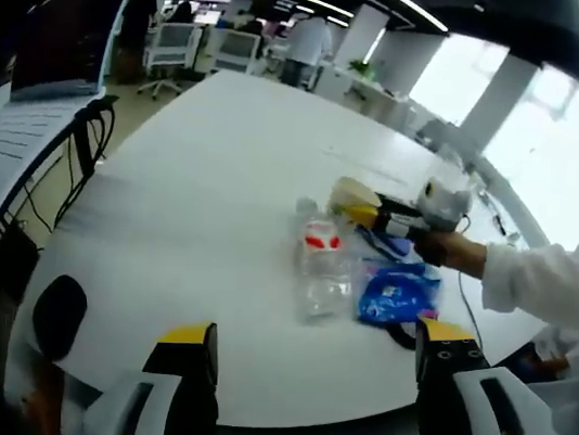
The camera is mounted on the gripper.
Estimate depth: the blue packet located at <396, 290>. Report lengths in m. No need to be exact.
0.30 m.

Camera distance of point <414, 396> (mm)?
Depth: 209 mm.

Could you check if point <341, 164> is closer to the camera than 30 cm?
Nope

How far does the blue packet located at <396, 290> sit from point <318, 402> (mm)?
Estimated: 193 mm.

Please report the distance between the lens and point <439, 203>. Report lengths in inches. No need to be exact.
About 11 in from the camera.

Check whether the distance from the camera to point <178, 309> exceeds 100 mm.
Yep

